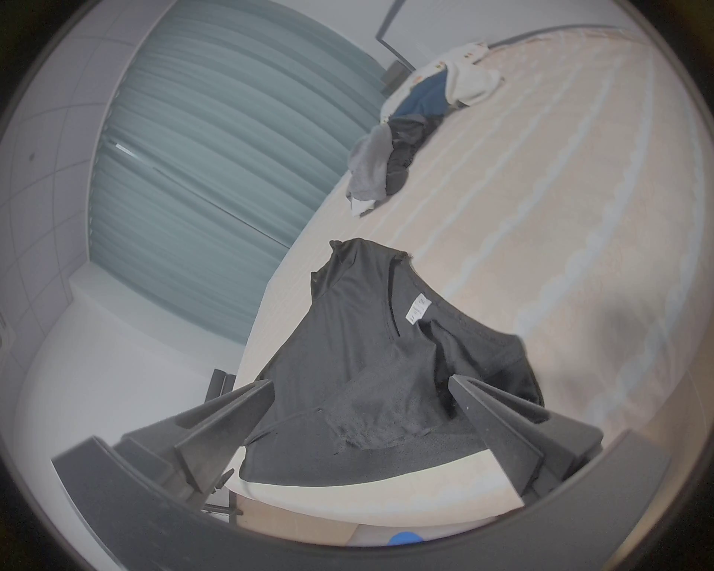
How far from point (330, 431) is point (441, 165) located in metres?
0.439

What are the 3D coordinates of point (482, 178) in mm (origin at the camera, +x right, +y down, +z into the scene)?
(161, -136, 200)

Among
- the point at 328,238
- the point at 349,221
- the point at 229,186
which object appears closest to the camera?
the point at 349,221

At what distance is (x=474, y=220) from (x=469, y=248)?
38mm

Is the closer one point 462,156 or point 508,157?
point 508,157

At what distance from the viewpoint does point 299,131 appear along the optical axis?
1.194m

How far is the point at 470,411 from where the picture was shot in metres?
0.067

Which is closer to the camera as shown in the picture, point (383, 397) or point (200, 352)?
point (383, 397)

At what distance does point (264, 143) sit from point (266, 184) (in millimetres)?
329

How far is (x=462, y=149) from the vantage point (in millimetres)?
259

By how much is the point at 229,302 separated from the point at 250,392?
2.421 m

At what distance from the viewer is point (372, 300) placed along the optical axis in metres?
0.269

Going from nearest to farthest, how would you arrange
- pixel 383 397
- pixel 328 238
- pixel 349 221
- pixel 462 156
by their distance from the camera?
pixel 383 397, pixel 462 156, pixel 349 221, pixel 328 238

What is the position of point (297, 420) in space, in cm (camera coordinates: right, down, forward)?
(-9.5, 21.8, 26.4)

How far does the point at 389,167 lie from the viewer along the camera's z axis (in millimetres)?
375

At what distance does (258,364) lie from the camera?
0.622 metres

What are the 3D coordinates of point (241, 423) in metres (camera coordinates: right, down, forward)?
(-0.047, 0.056, 0.060)

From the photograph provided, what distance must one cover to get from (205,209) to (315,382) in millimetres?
1869

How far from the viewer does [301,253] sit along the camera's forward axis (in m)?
0.912

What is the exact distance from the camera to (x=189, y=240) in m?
1.483

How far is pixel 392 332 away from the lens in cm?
20.9

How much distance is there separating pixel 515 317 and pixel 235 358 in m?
2.796

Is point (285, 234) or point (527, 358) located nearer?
point (527, 358)
